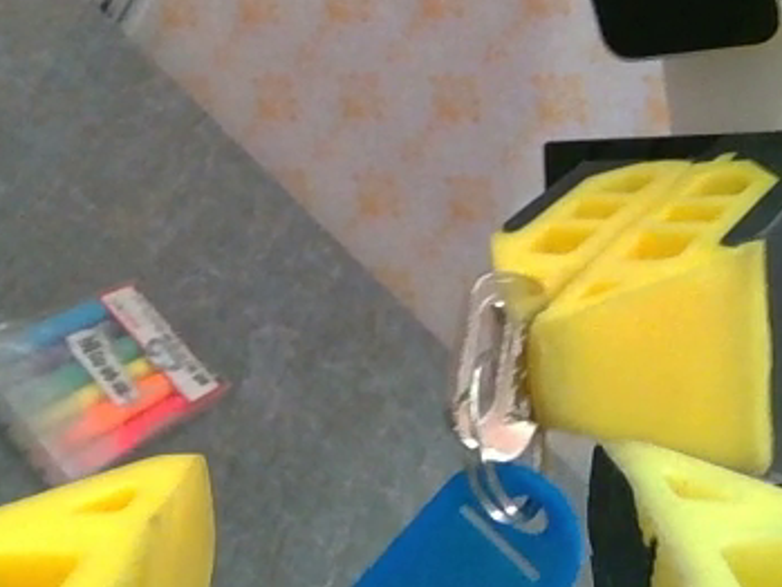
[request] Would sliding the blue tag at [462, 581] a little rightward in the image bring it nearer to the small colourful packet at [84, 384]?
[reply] No
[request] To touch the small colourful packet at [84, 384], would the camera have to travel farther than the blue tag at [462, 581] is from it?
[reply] Yes
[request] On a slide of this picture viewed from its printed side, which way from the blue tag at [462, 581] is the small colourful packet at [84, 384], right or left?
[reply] Left
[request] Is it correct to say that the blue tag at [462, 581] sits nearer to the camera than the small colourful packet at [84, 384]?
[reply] Yes
